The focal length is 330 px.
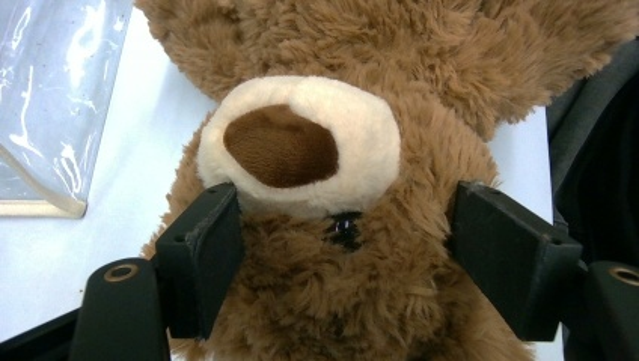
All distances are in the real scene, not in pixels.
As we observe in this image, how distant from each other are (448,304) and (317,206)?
0.045 metres

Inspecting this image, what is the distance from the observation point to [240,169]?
8.9 cm

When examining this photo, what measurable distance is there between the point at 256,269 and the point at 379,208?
0.037 meters

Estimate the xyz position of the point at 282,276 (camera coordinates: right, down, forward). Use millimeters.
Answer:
(-10, 26, 88)

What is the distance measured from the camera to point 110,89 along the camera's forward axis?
0.242m

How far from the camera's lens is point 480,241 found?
8.2cm

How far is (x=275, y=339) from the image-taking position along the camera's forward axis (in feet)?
0.288

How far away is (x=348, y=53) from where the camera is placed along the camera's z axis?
0.113 metres

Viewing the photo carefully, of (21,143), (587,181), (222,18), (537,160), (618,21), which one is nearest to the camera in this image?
(618,21)

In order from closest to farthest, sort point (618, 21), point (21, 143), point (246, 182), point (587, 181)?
point (246, 182) < point (618, 21) < point (21, 143) < point (587, 181)

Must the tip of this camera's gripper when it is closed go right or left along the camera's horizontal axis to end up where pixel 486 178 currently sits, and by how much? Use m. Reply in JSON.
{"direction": "right", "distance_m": 0.040}

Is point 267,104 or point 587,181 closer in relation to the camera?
point 267,104

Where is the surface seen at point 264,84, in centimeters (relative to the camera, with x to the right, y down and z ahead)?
(-1.6, -2.7, 9.2)

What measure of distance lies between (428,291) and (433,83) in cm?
6.8

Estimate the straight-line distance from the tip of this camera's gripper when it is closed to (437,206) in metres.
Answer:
0.032

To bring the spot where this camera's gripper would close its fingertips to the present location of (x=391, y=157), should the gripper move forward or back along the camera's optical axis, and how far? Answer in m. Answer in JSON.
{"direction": "back", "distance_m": 0.027}

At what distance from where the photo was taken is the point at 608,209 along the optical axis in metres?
0.248

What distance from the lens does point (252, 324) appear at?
0.291 feet

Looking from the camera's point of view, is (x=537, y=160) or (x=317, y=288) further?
(x=537, y=160)

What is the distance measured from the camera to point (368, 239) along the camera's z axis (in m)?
0.087

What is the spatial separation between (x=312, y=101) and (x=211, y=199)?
0.036m

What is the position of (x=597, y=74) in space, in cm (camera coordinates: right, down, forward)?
(25.9, -9.9, 30.2)

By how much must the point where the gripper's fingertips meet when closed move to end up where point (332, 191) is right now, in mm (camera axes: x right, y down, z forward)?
(-6, -5, -29)

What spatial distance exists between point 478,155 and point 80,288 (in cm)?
24.0

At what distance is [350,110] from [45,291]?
0.783 feet

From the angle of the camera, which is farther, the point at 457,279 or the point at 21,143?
the point at 21,143

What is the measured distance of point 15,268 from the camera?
0.215m
